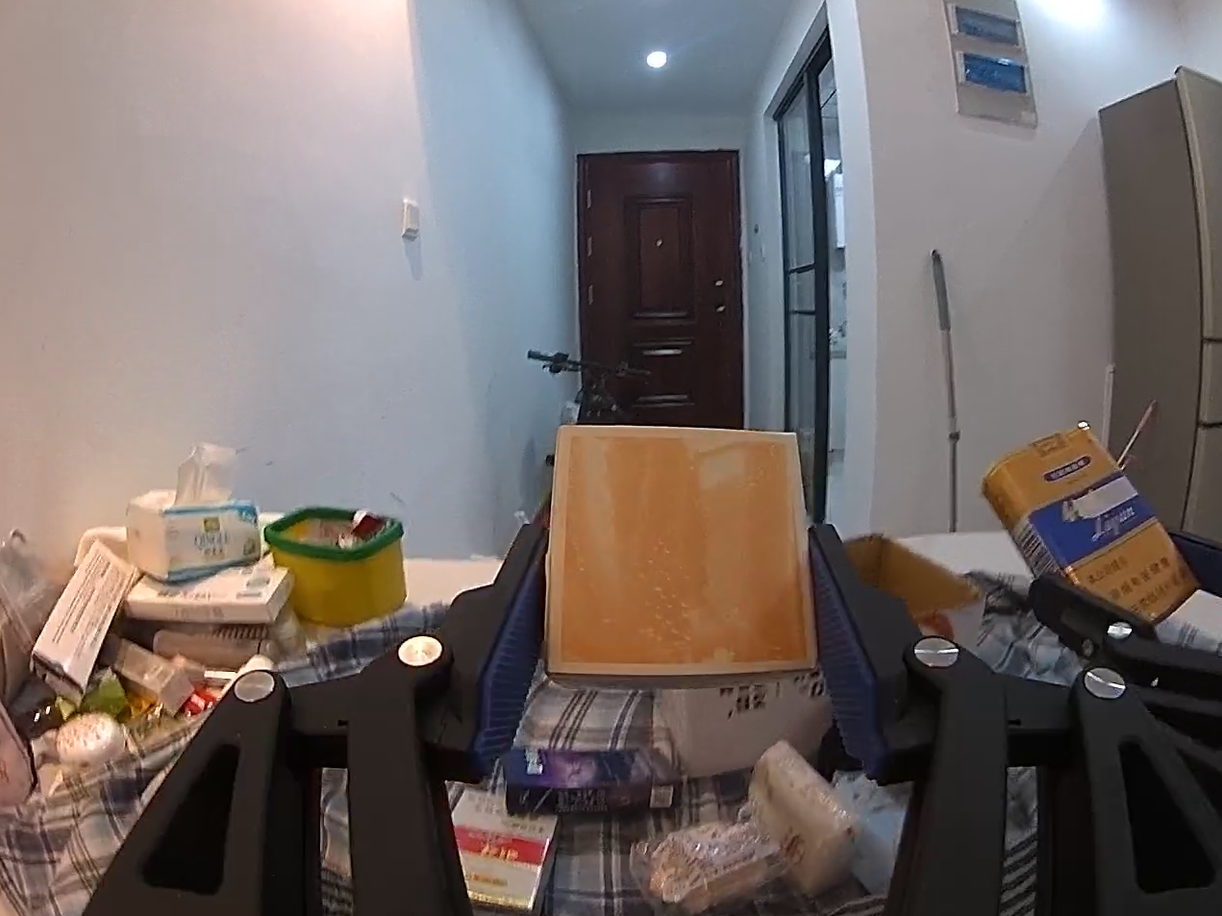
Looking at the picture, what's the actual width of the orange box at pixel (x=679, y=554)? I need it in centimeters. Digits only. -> 5
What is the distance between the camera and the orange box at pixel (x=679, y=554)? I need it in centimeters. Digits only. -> 11
